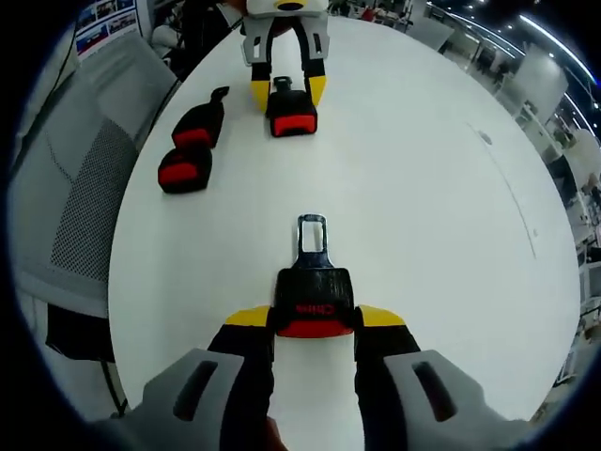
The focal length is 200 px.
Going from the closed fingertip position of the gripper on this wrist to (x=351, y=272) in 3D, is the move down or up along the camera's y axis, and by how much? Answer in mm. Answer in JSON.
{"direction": "up", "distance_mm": 26}

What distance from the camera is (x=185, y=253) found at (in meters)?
0.146

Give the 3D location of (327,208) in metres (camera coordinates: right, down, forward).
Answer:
(0.018, -0.016, 0.172)

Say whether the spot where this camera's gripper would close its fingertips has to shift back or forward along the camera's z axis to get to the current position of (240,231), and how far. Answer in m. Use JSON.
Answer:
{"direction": "forward", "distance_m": 0.032}

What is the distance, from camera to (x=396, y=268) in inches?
6.03

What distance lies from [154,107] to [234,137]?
0.223 metres

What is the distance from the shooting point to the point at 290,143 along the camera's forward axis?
204mm

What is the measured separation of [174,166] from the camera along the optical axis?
0.148m

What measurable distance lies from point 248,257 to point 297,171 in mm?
94

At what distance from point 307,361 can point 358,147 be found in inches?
8.41

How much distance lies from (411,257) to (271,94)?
0.785 feet

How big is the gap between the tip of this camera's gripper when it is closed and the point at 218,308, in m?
0.071

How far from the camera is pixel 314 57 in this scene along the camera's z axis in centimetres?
16.8

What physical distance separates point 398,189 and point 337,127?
106mm

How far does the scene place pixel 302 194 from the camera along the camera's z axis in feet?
0.578

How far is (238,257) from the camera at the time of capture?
148mm

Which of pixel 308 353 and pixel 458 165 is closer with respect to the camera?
pixel 308 353

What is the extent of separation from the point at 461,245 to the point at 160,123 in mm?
445

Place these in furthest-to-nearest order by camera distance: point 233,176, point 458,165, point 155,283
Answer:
point 458,165
point 233,176
point 155,283

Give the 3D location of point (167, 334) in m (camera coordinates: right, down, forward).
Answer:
(-0.113, 0.088, 0.115)

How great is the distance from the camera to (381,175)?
0.194m

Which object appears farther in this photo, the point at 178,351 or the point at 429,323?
the point at 429,323

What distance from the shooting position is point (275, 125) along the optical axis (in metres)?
0.189

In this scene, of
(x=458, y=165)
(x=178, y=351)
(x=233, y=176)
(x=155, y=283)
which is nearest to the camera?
(x=178, y=351)

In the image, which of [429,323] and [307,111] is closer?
[429,323]

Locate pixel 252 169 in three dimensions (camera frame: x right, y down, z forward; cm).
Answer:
(-5.4, -5.6, 18.6)

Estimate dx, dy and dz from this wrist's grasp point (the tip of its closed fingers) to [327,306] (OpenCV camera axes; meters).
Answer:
(0.008, -0.012, -0.011)
